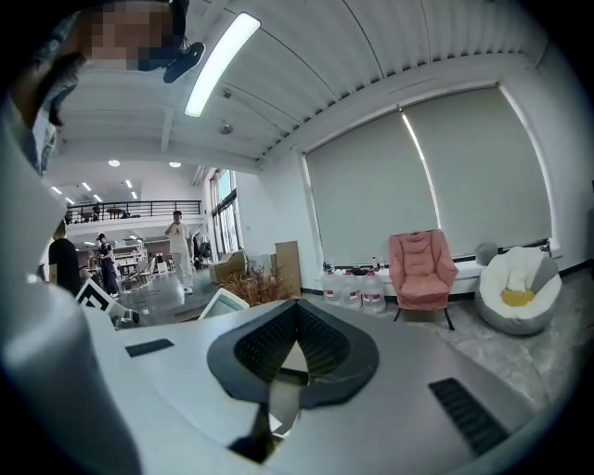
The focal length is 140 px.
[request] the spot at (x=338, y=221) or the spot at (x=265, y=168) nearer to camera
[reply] The spot at (x=338, y=221).
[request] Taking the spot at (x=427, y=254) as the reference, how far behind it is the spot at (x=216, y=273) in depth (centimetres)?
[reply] 156 centimeters.
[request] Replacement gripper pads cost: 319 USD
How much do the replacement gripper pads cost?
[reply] The replacement gripper pads cost 319 USD.
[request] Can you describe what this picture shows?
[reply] A fisheye view over a gripper in a bright, high-ceilinged indoor space, with seating by covered windows and people in the background.
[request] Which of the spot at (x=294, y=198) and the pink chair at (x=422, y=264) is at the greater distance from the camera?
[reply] The spot at (x=294, y=198).
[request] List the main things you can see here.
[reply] Gripper, pink chair, beanbag, large bottles, window blinds, people, ceiling lights
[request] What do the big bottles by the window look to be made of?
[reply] Clear plastic
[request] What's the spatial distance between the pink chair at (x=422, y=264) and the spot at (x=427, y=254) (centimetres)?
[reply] 13 centimeters.
